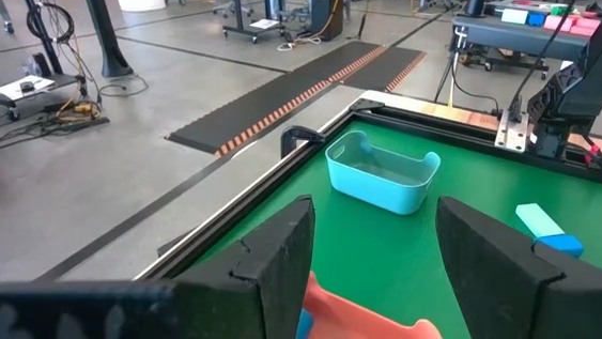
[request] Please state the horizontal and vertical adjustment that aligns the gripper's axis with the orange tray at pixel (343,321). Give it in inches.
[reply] Left by 0.5 inches, down by 8.2 inches
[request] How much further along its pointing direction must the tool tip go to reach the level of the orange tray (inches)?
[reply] 6.1 inches
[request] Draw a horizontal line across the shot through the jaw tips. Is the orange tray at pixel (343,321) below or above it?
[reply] Below
